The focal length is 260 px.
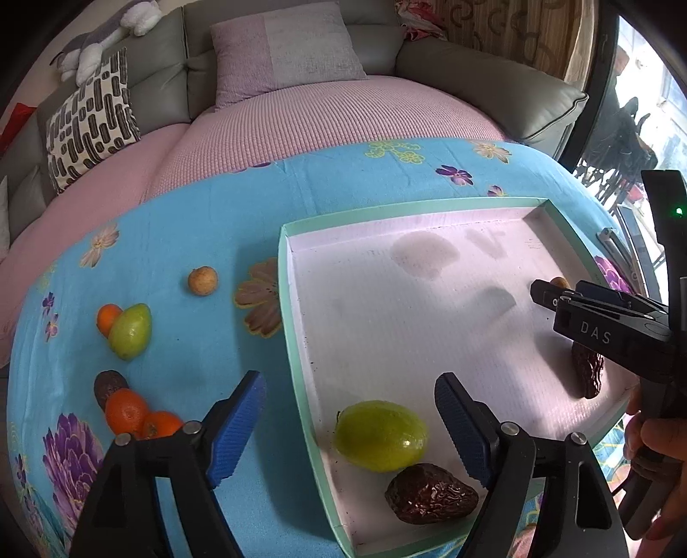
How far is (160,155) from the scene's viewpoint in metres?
0.442

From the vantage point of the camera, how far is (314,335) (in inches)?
6.91

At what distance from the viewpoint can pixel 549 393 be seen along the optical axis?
148mm

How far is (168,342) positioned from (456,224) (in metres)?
0.276

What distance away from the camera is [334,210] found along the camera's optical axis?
242 mm

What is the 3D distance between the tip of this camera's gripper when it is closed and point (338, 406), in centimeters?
3.6

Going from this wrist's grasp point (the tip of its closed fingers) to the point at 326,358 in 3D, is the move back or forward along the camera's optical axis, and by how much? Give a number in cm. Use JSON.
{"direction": "forward", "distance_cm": 3.7}

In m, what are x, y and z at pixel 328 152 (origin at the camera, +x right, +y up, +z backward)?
(-0.026, 0.195, -0.302)

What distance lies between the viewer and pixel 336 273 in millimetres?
200

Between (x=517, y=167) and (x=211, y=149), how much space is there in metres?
0.490

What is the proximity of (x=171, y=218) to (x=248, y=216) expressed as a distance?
0.108 metres

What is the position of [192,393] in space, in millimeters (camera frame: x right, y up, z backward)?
(-111, -65, -157)

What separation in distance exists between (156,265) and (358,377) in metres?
0.228

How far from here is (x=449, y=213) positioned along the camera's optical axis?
21.6 cm

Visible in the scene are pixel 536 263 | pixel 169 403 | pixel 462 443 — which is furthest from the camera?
pixel 536 263

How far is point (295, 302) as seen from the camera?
7.26 inches

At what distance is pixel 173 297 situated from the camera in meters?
0.199

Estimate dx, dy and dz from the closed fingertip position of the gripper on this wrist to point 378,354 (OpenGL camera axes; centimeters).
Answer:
(2.0, 0.1, -3.8)

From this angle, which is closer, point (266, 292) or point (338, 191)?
point (266, 292)

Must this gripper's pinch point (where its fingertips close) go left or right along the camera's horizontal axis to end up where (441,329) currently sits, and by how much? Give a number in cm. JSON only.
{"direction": "right", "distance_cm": 6.6}

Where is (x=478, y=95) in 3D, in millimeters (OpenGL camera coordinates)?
(310, 492, -421)

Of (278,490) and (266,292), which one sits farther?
(266,292)

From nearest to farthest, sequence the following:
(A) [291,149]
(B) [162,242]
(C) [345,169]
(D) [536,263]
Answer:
(D) [536,263]
(B) [162,242]
(C) [345,169]
(A) [291,149]

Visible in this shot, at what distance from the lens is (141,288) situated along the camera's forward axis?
0.668ft

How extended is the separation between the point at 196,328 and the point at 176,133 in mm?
727

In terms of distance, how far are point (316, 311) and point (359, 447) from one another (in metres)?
0.100

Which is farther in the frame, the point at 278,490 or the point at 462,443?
the point at 278,490
